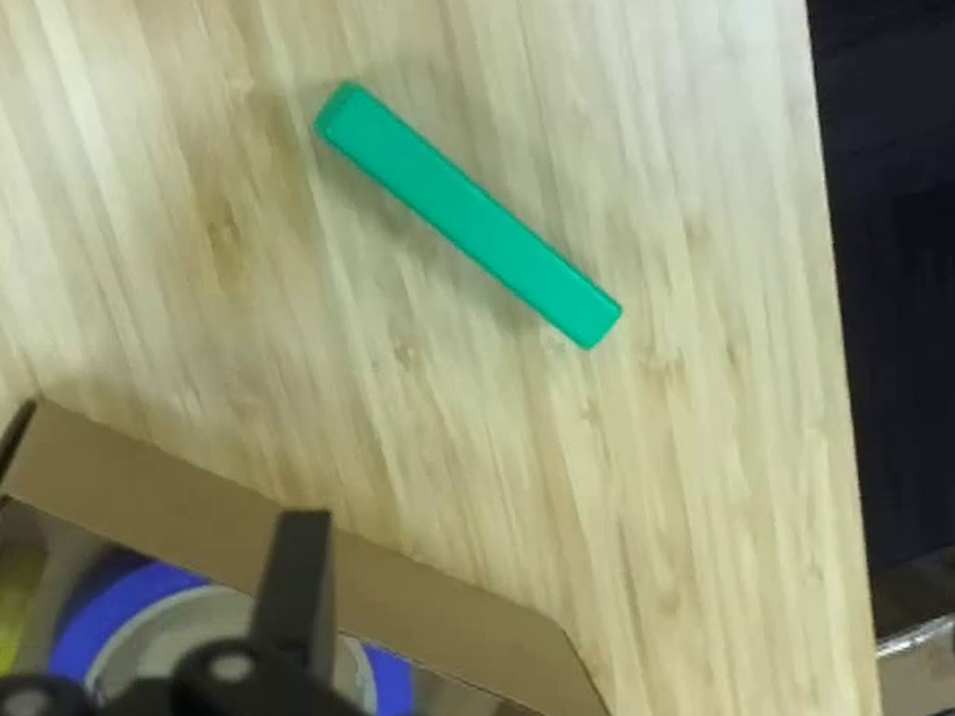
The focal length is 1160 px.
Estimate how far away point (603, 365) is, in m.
0.337
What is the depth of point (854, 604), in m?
0.381
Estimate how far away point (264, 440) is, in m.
0.327
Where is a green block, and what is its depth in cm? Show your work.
Position in the image: (358, 125)
Edges: (328, 102), (607, 328)
Size in pixels = √((607 − 328)² + (328 − 102)²) = 359 px
Actual size ≈ 9.1 cm
Distance from the camera = focal length × actual size ÷ size in pixels = 1160 × 9.1 ÷ 359 = 29.4 cm
